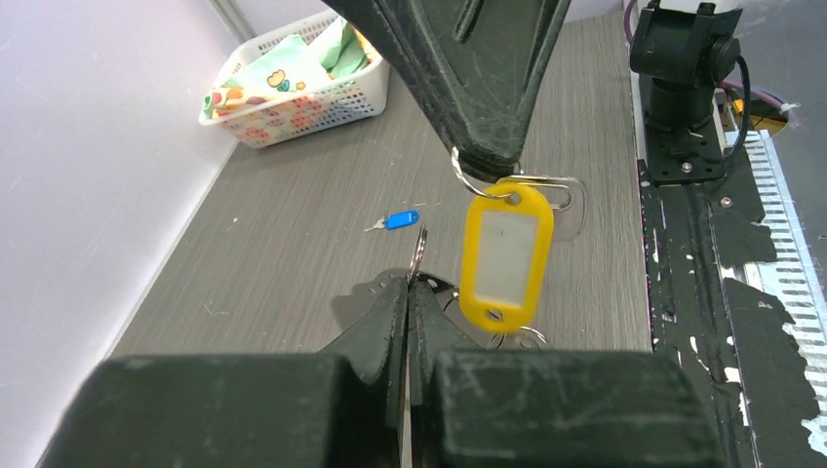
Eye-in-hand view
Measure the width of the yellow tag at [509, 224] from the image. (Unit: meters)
0.021 m.
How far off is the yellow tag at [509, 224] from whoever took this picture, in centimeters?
10.6 cm.
